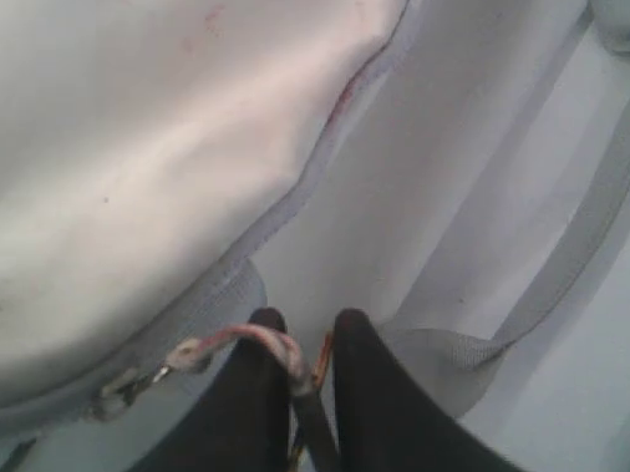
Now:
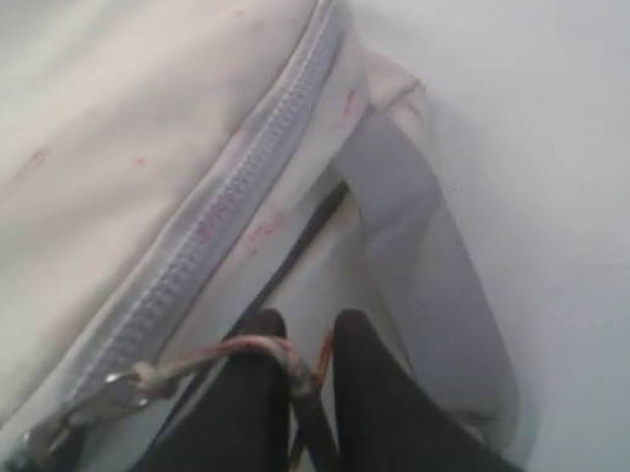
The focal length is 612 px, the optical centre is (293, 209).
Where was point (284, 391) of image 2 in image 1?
on the gripper
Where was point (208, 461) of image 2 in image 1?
on the gripper
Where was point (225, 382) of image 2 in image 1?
on the gripper
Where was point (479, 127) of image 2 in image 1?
out of view
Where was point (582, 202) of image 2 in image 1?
out of view
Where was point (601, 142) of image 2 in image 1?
out of view
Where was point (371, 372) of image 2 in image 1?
on the gripper
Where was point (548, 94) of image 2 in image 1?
out of view
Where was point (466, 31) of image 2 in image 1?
out of view
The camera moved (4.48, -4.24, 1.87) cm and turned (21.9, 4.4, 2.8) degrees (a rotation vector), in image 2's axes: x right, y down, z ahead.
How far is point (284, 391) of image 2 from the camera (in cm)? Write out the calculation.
Same point in image 1: it moves with the camera, so can't triangulate
Estimated depth ~ 10.4 cm
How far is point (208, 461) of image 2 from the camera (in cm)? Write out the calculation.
Same point in image 1: it moves with the camera, so can't triangulate
Estimated depth ~ 7.1 cm
